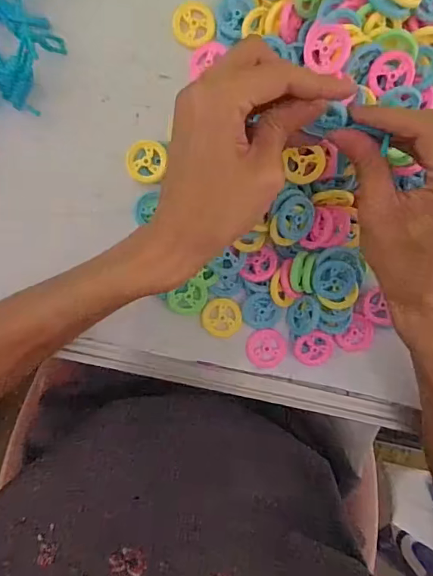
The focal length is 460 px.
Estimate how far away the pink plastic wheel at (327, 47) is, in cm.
29.1
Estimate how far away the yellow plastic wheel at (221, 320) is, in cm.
34.6
